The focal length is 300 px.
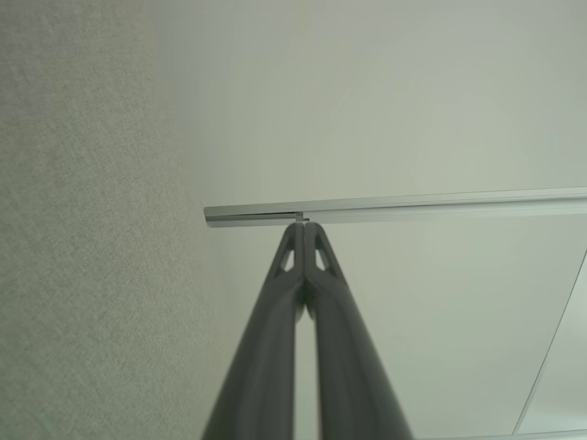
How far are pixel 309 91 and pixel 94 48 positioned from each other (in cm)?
38.5

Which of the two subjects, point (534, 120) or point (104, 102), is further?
point (534, 120)

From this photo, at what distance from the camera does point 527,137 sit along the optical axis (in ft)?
1.796

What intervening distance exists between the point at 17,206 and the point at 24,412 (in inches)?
4.37

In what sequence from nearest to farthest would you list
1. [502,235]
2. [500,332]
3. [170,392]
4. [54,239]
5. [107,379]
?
[54,239] → [107,379] → [170,392] → [502,235] → [500,332]

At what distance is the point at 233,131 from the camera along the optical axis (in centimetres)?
59.8

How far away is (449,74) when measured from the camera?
512mm

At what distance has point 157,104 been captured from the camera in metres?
0.317

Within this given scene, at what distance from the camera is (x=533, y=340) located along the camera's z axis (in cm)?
77.3

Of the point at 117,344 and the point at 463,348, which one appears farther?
the point at 463,348

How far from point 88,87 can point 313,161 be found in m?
0.438

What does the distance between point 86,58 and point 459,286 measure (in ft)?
2.638

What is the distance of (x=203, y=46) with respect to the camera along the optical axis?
0.533 meters

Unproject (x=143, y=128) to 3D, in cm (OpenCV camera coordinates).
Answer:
(-14.0, -8.6, 28.6)

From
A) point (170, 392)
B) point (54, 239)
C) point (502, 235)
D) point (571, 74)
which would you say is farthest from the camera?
point (502, 235)

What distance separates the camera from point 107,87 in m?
0.238

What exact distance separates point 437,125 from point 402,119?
69 mm

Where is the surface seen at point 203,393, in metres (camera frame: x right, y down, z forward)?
(-0.107, 0.206, 0.364)

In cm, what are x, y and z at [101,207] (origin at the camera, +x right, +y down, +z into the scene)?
(-13.9, -0.9, 22.4)

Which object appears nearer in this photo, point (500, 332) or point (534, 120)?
point (534, 120)

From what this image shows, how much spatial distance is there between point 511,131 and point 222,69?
564 mm

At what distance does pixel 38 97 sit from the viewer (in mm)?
178

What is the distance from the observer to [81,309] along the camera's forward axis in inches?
7.93
